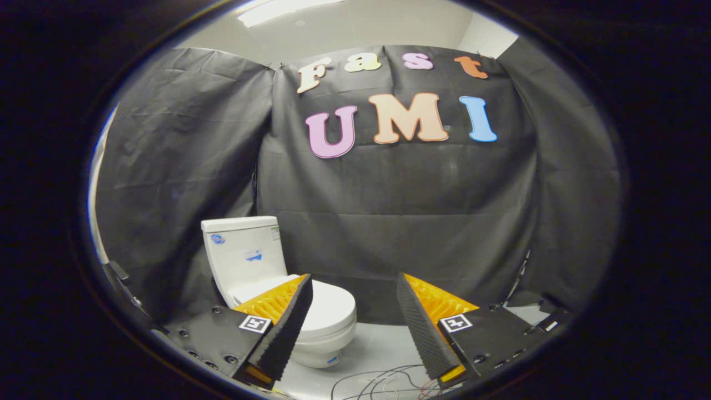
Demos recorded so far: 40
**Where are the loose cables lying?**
They're on the floor, to the right of the toilet.

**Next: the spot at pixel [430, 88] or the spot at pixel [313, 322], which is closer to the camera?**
Should be the spot at pixel [313, 322].

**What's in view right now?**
A toilet, colourful letters on dark fabric, two gripper fingers, some thin cables and a ceiling light.

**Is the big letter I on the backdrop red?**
No, it's blue.

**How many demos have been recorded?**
40 demos

